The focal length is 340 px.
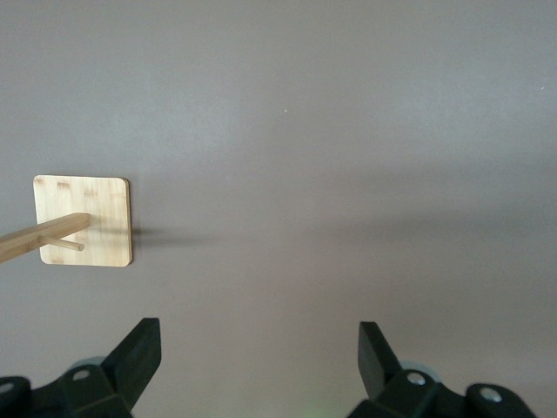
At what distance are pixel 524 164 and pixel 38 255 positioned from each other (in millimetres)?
887

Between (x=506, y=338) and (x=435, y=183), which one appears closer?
(x=435, y=183)

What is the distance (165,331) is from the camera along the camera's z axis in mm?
641

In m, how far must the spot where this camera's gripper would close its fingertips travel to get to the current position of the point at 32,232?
0.44

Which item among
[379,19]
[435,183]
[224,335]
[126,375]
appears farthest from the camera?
[224,335]

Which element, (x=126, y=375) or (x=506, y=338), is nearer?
(x=126, y=375)

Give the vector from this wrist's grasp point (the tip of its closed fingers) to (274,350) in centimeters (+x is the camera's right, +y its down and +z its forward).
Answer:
(-0.2, 20.4, 48.5)

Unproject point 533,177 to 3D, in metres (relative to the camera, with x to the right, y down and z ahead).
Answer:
(0.448, -0.063, 0.592)

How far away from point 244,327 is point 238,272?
0.367 feet

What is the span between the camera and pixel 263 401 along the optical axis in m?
0.67

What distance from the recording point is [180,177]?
0.59m

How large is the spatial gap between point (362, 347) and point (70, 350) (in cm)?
70.0

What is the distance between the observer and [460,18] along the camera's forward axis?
0.54 metres

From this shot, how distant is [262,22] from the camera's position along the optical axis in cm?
54.3

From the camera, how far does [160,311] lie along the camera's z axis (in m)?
0.63

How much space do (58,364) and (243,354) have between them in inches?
14.23

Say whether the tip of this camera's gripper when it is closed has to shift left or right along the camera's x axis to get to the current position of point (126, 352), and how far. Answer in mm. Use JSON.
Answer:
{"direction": "left", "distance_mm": 46}

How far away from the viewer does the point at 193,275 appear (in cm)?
62.1

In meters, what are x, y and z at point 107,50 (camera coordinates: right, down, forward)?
(-0.285, -0.267, 0.549)

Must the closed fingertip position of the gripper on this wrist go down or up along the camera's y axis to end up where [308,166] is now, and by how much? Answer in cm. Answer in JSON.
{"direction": "up", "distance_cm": 14.2}

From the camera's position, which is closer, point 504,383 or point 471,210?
point 471,210

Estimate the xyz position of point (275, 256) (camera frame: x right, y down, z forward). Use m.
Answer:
(-0.011, 0.079, 0.615)

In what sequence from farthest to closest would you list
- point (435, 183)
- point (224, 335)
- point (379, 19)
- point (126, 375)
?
point (224, 335) > point (435, 183) > point (379, 19) > point (126, 375)

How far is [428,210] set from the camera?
0.60 m

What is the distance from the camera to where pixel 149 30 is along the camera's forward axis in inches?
21.41

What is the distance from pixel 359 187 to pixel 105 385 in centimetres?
53.1

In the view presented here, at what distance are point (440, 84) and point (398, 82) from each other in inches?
2.85
